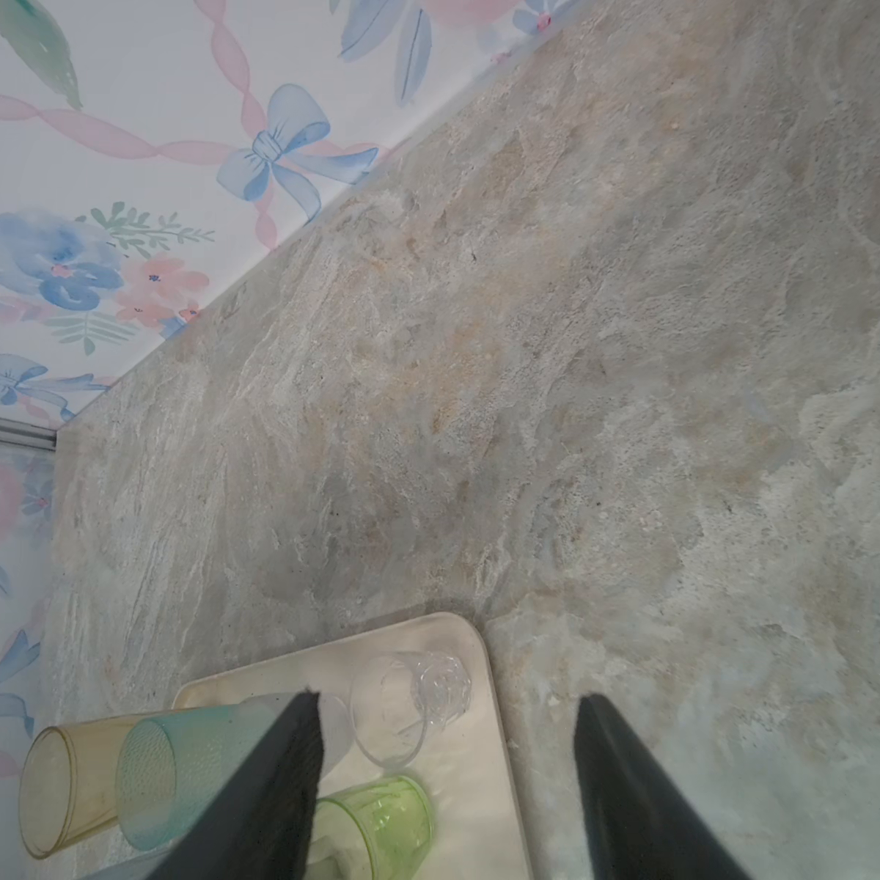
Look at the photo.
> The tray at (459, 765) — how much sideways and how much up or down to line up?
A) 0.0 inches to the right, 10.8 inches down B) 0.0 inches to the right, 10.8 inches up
A) 0.0 inches to the right, 10.8 inches down
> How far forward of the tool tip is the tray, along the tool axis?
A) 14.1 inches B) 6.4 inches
B) 6.4 inches
